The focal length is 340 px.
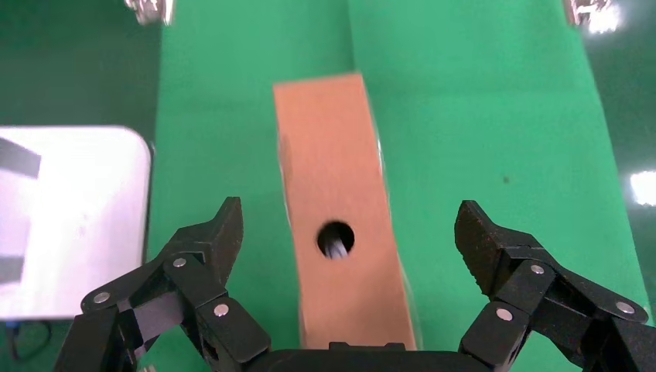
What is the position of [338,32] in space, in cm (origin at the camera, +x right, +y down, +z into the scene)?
(1.2, -23.7, 50.8)

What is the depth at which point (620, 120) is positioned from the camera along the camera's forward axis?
45.1cm

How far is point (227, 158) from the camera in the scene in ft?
1.446

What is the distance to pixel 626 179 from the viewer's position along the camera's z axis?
433 mm

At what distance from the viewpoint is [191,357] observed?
0.366 m

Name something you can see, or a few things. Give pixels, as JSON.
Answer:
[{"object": "box", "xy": [344, 224]}]

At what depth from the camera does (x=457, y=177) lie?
1.436 ft

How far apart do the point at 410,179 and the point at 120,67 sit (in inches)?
18.40

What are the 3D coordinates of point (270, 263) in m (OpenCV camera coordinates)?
(-0.072, 0.089, 0.404)

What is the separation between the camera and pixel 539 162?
440 mm

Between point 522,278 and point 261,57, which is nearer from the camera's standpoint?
point 522,278

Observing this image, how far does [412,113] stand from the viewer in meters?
0.462

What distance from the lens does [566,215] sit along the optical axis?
0.423 metres

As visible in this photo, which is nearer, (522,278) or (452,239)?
(522,278)

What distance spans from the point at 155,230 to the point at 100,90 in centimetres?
25.6

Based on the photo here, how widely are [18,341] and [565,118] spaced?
2.570 ft

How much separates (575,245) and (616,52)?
0.939ft

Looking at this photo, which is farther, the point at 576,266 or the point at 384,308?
the point at 576,266
